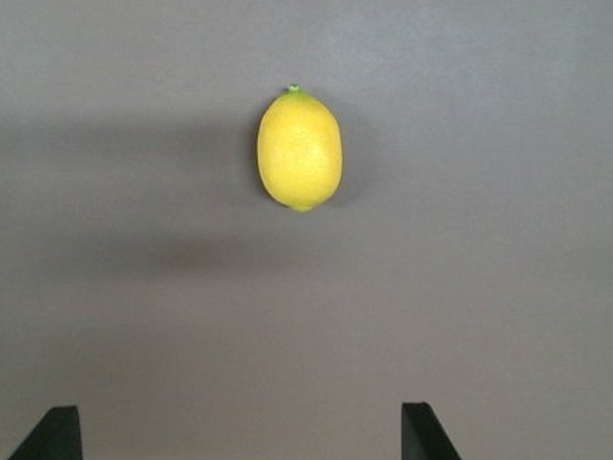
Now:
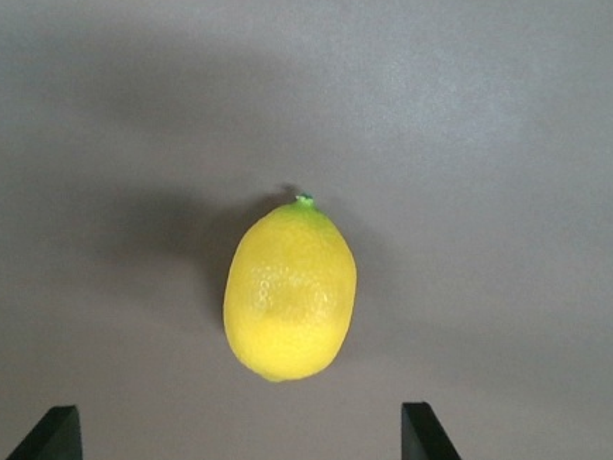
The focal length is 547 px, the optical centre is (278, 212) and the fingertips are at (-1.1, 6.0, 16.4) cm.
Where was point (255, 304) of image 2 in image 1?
[275, 153]
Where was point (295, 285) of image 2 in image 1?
[296, 134]
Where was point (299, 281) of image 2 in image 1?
[298, 131]
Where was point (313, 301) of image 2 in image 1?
[310, 141]
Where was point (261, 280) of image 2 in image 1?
[275, 138]
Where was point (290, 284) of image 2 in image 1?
[293, 134]
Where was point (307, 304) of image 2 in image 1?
[307, 143]
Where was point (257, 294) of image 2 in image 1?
[274, 147]
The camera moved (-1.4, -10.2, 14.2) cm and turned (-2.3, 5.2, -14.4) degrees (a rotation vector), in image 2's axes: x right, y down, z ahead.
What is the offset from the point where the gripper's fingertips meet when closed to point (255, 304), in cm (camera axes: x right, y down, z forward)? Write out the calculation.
Same point in image 1: (275, 153)
Lens distortion: small
With the camera's turn undone = (275, 153) rotated by (2.3, -5.2, 14.4) degrees = (243, 126)
Parallax in y = 126 - 304 = -178 px
Pixels from centre = 126 - 212 = -86 px
Depth = (focal length · move down - pixels from centre · move ahead) / parallax = (547 · (-10.2) - (-86) · 14.2) / (-178) = (-5579.4 - (-1221.2)) / (-178) = -4358.2 / (-178) = 24.5 cm
Right of the camera = (x - centre x) · depth / focal length = (255 - 278) · 24.5 / 547 = -1.0 cm
Down from the camera = (y - centre y) · depth / focal length = (304 - 212) · 24.5 / 547 = 4.1 cm
From the fingertips = (right, down, depth) - fingertips = (-1.0, 4.1, 24.5) - (-1.1, 6.0, 16.4) = (0.1, -1.9, 8.1) cm
Between the fingers? no
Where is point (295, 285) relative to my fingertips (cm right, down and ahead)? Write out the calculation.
Same point in image 1: (296, 134)
Lens distortion: small
With the camera's turn undone = (296, 134) rotated by (2.3, -5.2, 14.4) degrees = (269, 112)
Parallax in y = 112 - 285 = -173 px
Pixels from centre = 112 - 212 = -100 px
Depth = (focal length · move down - pixels from centre · move ahead) / parallax = (547 · (-10.2) - (-100) · 14.2) / (-173) = (-5579.4 - (-1420)) / (-173) = -4159.4 / (-173) = 24.0 cm
Right of the camera = (x - centre x) · depth / focal length = (295 - 278) · 24.0 / 547 = 0.7 cm
Down from the camera = (y - centre y) · depth / focal length = (285 - 212) · 24.0 / 547 = 3.2 cm
From the fingertips = (right, down, depth) - fingertips = (0.7, 3.2, 24.0) - (-1.1, 6.0, 16.4) = (1.8, -2.8, 7.6) cm
Between the fingers? no
